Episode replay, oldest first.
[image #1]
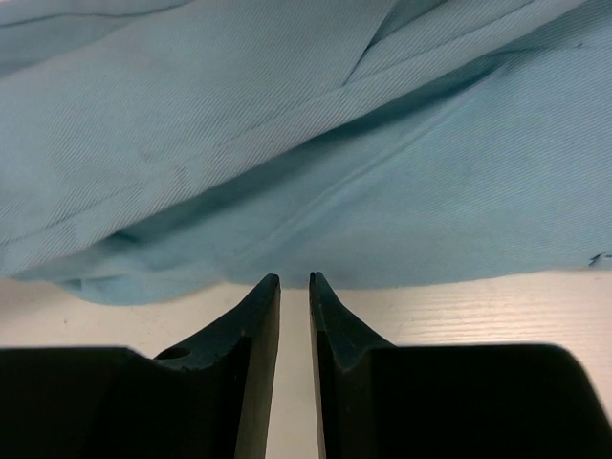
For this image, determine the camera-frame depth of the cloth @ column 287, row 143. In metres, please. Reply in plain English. It's 0.167 m away.
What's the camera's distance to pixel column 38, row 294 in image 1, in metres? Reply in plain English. Pixel column 38, row 294 in image 1 sits about 0.302 m away.
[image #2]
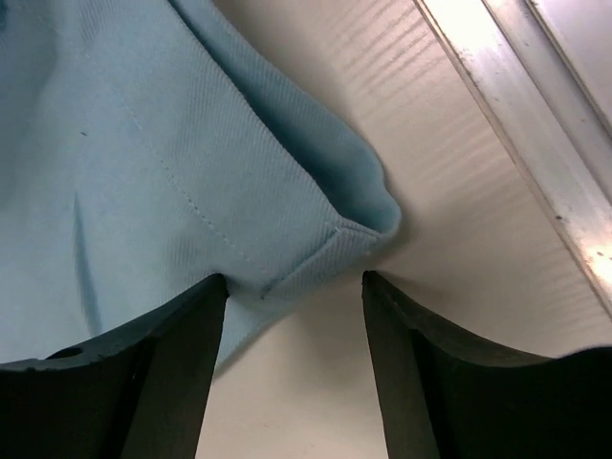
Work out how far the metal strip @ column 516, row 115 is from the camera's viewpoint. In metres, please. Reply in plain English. I'd say 0.118 m.
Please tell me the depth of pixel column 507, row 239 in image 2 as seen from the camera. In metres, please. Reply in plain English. Estimated at 0.128 m.
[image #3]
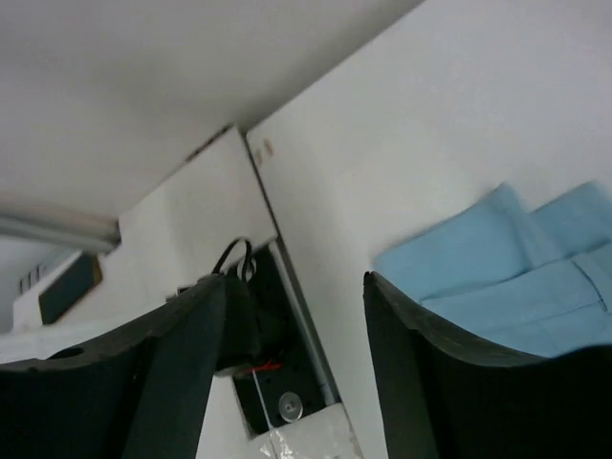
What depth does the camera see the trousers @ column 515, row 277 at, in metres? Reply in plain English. Close to 0.333 m.
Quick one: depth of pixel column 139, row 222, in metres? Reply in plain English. It's about 0.607 m away.
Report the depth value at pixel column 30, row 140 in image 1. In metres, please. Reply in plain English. It's roughly 0.184 m from the lens.
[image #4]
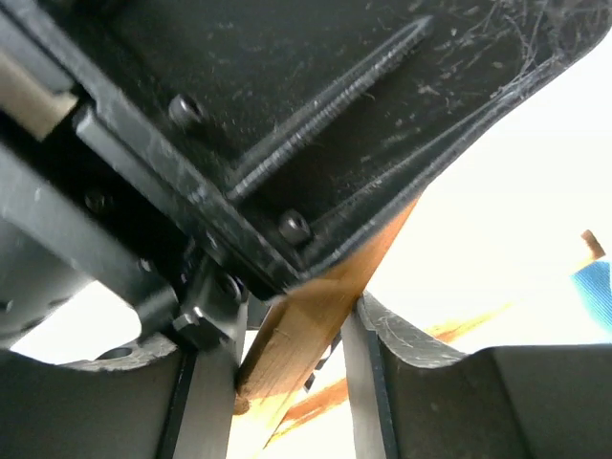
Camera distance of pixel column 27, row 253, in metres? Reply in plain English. Roughly 0.083 m from the viewpoint.
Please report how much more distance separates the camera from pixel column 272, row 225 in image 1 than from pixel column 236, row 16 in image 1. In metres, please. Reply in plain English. 0.067 m more distance.
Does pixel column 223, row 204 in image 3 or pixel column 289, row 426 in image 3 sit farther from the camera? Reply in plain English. Pixel column 223, row 204 in image 3.
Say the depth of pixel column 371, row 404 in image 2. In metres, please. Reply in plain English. 0.177 m from the camera.
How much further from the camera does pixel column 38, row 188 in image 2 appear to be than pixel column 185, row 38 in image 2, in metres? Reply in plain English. Around 0.065 m deeper.
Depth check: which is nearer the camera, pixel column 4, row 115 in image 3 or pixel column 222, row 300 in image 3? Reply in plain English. Closer: pixel column 222, row 300 in image 3
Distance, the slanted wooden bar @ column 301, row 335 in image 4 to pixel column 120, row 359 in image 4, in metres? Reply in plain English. roughly 0.055 m
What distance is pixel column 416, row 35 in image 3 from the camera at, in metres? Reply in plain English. 0.437 m or so.
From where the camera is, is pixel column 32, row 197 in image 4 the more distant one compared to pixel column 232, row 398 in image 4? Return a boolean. false
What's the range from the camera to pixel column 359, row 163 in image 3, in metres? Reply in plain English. I'd estimate 0.437 m.
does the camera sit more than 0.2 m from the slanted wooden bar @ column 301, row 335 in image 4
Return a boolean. false
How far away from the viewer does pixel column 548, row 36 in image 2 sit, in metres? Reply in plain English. About 0.109 m.
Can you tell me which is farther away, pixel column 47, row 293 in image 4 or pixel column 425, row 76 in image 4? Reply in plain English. Pixel column 47, row 293 in image 4 is the more distant one.
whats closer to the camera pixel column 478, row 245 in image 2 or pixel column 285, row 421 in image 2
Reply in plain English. Going with pixel column 478, row 245 in image 2.
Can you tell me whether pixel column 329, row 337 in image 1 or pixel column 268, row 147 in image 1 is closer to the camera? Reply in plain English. Going with pixel column 329, row 337 in image 1.
